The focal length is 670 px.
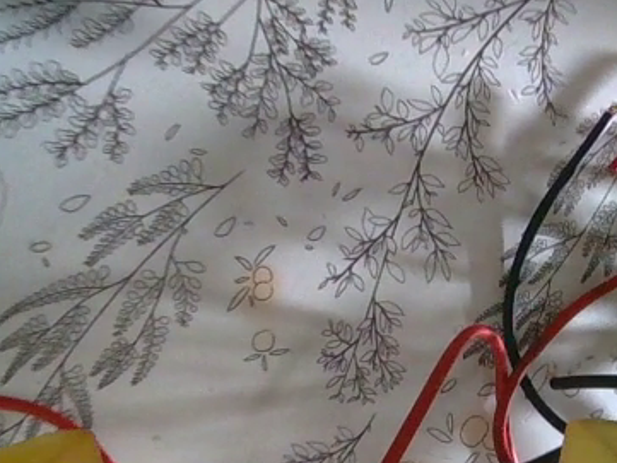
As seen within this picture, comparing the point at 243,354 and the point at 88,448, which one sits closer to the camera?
the point at 88,448

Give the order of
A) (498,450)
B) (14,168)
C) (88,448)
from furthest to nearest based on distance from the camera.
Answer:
(498,450), (14,168), (88,448)

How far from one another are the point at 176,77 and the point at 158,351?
6.8cm

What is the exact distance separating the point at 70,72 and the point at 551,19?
133mm

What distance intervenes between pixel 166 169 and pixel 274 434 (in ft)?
0.239

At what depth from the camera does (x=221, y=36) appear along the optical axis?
6.68 inches

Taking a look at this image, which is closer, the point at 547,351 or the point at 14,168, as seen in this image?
the point at 14,168

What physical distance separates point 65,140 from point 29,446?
0.306ft

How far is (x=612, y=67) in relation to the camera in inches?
7.61

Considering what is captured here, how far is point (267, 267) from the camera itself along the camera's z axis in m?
0.172

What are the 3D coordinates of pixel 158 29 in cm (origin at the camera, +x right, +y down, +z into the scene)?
(-3.8, -5.1, 16.6)

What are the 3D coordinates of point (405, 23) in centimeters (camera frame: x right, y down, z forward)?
(2.7, -5.7, 18.0)

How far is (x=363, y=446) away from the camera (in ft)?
0.581

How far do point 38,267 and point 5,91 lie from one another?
0.043 m

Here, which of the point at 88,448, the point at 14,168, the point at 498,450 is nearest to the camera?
the point at 88,448

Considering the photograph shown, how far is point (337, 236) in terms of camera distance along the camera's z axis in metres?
0.176

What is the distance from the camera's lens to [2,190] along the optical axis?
6.25 inches

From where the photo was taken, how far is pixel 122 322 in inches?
6.47

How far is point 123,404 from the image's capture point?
6.48 inches

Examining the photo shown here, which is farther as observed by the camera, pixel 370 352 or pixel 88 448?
pixel 370 352

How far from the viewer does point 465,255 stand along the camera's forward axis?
183 mm

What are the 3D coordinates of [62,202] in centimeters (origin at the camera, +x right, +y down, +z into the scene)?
(-6.0, -0.7, 16.2)

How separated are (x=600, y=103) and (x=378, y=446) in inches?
4.61
